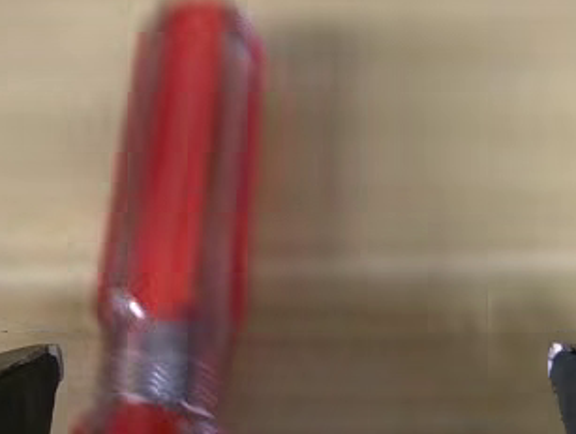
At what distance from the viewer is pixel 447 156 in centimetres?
14.2

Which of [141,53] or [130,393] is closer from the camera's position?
[130,393]

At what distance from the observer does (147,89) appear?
0.129m

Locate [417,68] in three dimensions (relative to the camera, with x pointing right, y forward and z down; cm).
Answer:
(2.5, 15.2, -2.9)

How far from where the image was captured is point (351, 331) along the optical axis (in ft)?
0.408

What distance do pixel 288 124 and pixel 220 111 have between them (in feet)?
0.069

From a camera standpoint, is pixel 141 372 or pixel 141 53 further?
pixel 141 53

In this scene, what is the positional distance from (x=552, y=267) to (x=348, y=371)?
0.041 meters

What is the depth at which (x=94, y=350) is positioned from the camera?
0.122 m

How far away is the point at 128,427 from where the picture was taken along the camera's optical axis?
98 mm

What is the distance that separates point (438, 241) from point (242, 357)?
41mm

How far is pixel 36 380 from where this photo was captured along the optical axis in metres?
0.098

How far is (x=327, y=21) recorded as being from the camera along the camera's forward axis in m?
0.157

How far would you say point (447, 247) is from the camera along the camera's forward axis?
0.437ft

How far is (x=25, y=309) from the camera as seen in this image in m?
0.126

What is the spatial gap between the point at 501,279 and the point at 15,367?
0.082 meters

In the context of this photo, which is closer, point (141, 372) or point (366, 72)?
point (141, 372)

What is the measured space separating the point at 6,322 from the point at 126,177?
0.109ft

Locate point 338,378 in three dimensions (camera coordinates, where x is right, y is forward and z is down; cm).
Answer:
(0.8, 12.0, 2.6)

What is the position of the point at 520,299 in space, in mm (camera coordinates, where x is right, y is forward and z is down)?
(40, 128, 14)

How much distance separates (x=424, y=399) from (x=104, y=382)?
0.051 m
